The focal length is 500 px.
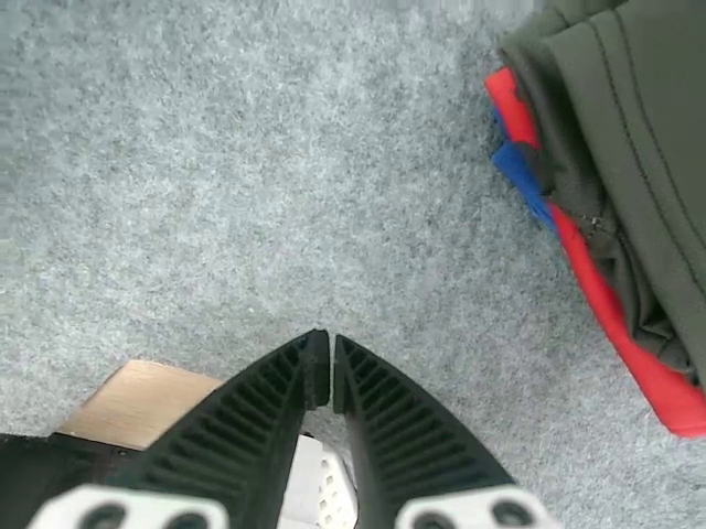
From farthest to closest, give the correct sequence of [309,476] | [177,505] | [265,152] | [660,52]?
1. [309,476]
2. [265,152]
3. [660,52]
4. [177,505]

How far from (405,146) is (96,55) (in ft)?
0.40

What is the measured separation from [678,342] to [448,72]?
0.12 m

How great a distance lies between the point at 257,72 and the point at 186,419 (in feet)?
0.45

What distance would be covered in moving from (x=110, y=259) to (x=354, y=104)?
12.6 cm

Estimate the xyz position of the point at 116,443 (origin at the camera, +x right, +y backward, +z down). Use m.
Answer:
(-0.121, -0.261, 0.096)

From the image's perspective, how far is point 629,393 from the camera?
24.5cm

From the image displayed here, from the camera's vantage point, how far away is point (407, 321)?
9.03 inches

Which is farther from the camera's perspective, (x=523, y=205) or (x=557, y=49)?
(x=523, y=205)

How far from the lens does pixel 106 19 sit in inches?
7.20

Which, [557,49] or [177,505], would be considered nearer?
[177,505]

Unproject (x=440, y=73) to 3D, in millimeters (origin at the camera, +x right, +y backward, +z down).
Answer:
(34, -188, -70)

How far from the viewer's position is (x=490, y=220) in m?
0.21

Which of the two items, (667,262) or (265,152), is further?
(265,152)

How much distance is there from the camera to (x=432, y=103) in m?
0.19

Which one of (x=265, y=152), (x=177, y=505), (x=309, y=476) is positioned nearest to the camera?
(x=177, y=505)

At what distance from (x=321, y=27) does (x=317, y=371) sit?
127 mm

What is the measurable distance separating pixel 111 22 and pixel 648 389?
0.782 feet

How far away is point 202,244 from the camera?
21.7 centimetres

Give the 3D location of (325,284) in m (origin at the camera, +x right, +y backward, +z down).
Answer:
(-0.010, -0.223, 0.011)

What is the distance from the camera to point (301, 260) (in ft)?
0.72

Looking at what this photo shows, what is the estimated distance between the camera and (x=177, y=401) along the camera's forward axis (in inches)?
9.85

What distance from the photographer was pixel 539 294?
0.22 metres
